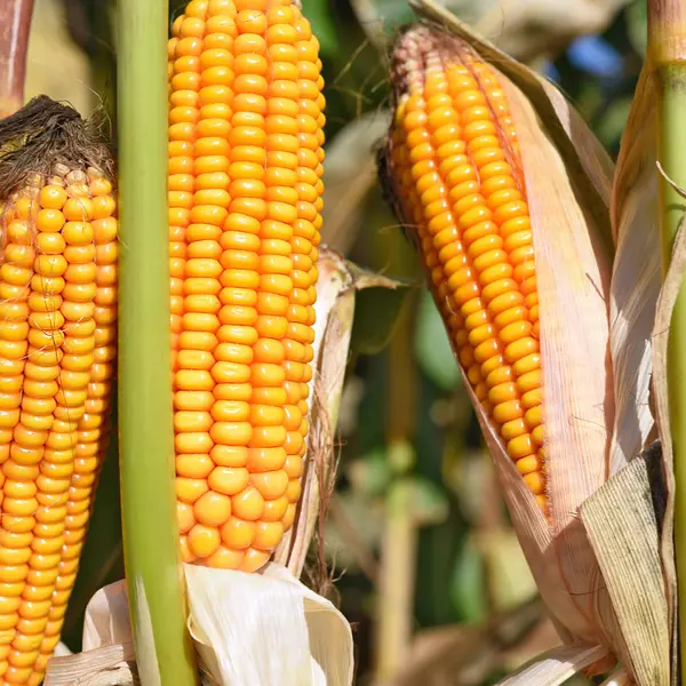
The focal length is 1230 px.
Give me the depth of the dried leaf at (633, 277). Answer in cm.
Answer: 40.0 cm
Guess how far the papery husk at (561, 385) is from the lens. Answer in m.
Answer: 0.394 m
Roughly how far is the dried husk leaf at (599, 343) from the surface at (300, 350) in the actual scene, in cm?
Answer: 10.1 cm
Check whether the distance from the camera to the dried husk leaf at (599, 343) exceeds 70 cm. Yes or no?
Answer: no
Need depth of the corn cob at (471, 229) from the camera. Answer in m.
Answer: 0.413 m
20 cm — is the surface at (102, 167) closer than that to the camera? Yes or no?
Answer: no
